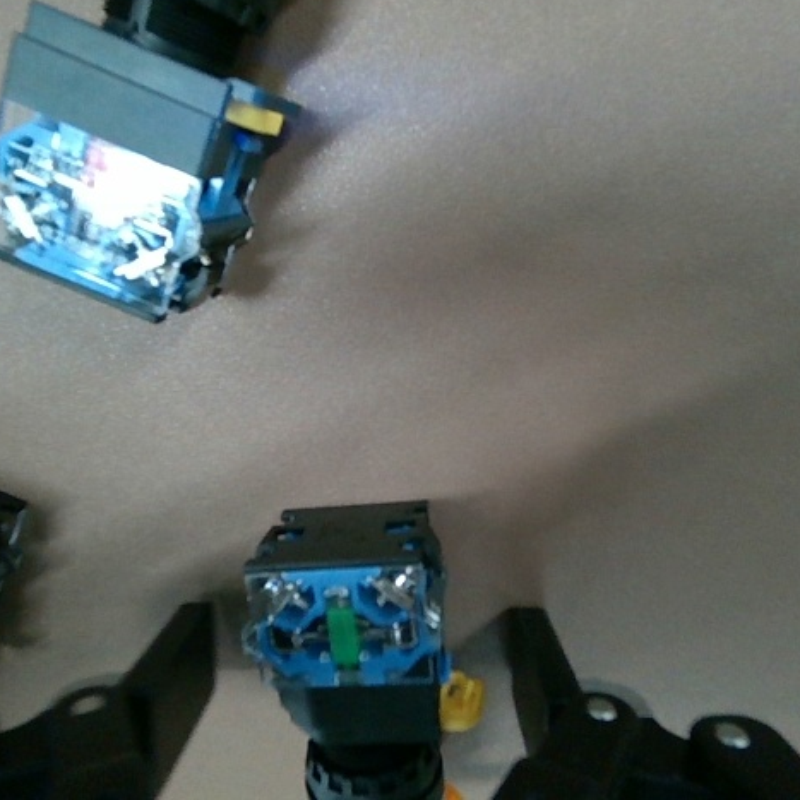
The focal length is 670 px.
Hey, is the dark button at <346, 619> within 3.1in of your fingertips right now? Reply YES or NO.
YES

